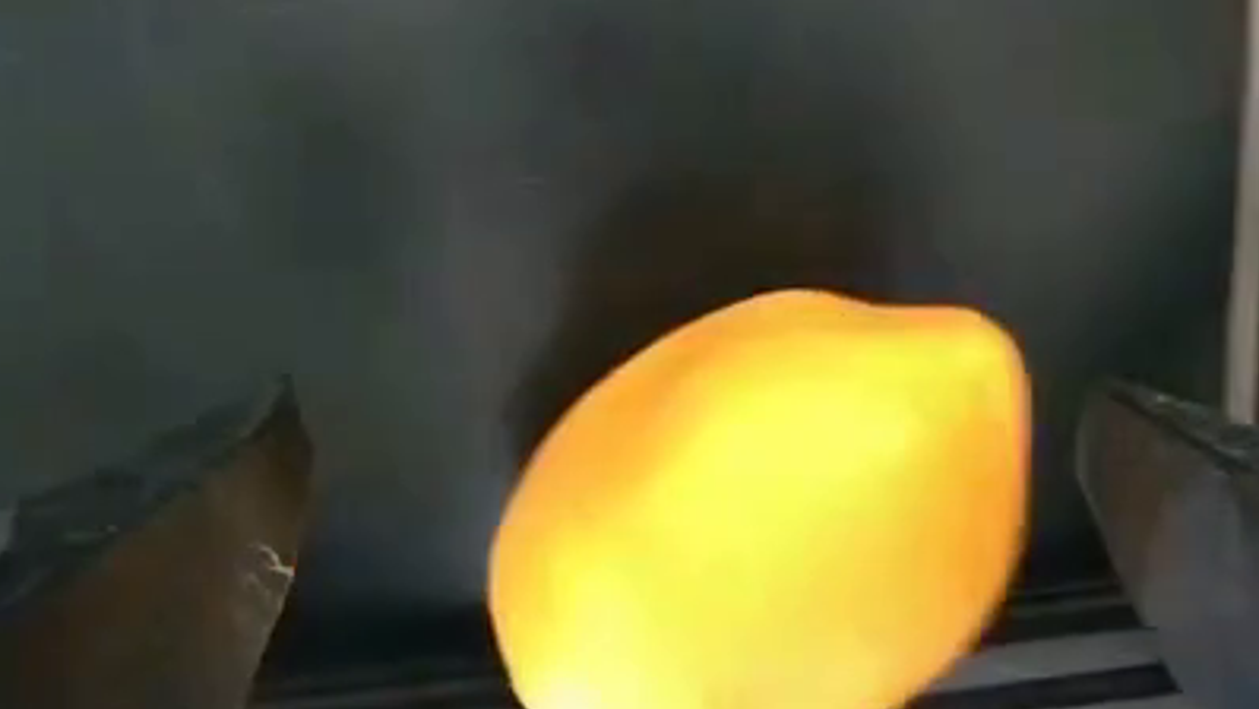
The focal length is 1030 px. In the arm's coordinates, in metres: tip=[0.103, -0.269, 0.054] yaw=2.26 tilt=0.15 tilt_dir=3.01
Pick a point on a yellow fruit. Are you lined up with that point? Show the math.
Yellow fruit: pixel (760, 536)
Spot straight below the gripper: (627, 259)
Error right in the picture: about 0.012 m
Error up in the picture: about -0.026 m
Picture right, in the arm's axes = (cos(yaw), sin(yaw)) = (cos(2.26), sin(2.26)) = (-0.636, 0.772)
Picture up, in the arm's axes = (-sin(yaw), cos(yaw)) = (-0.772, -0.636)
Move = error right * picture right + error up * picture up = 0.012 * (-0.636, 0.772) + (-0.026) * (-0.772, -0.636) = (0.012, 0.026) m
Target = tip + move = (0.103, -0.269) + (0.012, 0.026) = (0.115, -0.243) m
Distance to move = sqrt(0.012^2 + 0.026^2) = 0.029 m
Lined up (within 0.02 m)? 0.029 >= 0.02, so no
